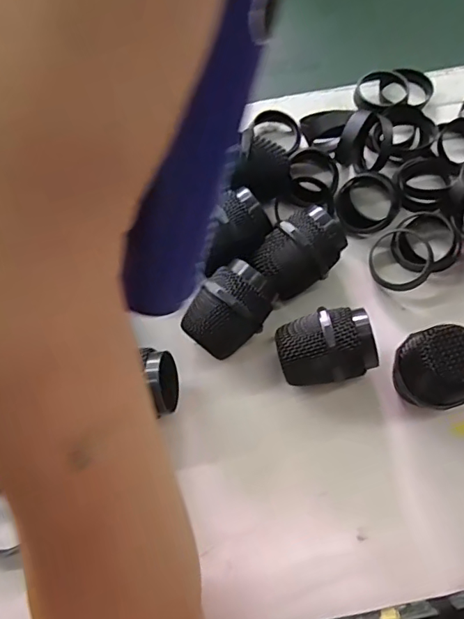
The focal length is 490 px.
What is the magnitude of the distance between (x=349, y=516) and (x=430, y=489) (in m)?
0.054

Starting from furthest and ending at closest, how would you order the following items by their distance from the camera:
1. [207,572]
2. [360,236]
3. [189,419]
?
[360,236] → [189,419] → [207,572]

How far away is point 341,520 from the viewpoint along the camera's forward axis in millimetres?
299

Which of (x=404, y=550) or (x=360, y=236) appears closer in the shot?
(x=404, y=550)

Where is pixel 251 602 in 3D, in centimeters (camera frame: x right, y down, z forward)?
(1.1, 17.0, 28.2)

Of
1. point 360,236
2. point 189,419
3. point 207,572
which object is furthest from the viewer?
point 360,236

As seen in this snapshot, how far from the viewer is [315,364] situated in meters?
0.296

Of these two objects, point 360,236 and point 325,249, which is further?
point 360,236

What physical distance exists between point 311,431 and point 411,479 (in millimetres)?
67

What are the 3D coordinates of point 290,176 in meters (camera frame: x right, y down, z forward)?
(0.044, -0.100, 0.366)

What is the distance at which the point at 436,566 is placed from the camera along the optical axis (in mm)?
286

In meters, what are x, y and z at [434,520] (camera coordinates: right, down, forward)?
(0.123, 0.128, 0.296)

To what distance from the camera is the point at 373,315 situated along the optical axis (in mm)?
346

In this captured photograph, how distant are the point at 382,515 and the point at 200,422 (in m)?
0.127

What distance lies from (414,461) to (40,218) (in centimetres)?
28.9

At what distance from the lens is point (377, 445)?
1.023 ft

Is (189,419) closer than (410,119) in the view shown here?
Yes

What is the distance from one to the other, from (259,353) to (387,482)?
0.114 meters

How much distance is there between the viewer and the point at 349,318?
0.296m

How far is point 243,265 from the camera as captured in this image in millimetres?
313

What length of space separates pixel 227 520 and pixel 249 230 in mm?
185

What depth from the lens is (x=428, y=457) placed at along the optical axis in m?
0.309

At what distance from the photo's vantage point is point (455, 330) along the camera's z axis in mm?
285
